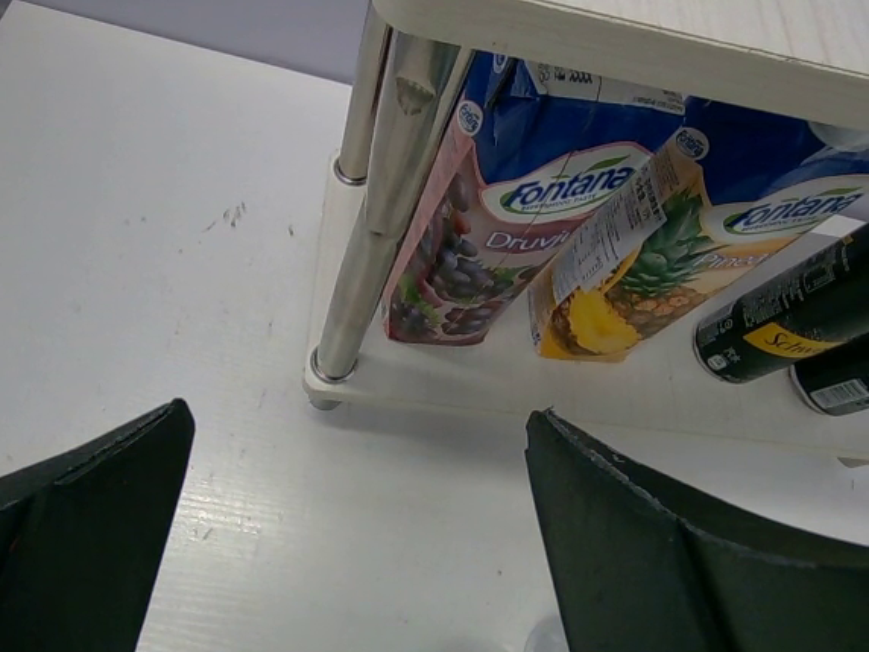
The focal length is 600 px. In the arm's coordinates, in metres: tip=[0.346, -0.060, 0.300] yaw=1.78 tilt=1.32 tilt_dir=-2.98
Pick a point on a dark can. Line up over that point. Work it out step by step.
Dark can: at (810, 309)
Going straight down, the gripper lands at: (287, 548)
Error right in the picture ≈ 0.292 m
Error up in the picture ≈ 0.130 m
Picture right, in the arm's axes = (cos(yaw), sin(yaw)) = (cos(1.78), sin(1.78)) = (-0.208, 0.978)
Picture up, in the arm's axes = (-sin(yaw), cos(yaw)) = (-0.978, -0.208)
Move = error right · picture right + error up · picture up = 0.292 · (-0.208, 0.978) + 0.130 · (-0.978, -0.208) = (-0.188, 0.259) m
Goal = tip + move = (0.346, -0.060) + (-0.188, 0.259) = (0.158, 0.199) m
Distance to move = √((-0.188)² + 0.259²) = 0.320 m
Lined up before moving (within 0.02 m)? 0.320 ≥ 0.02, so no
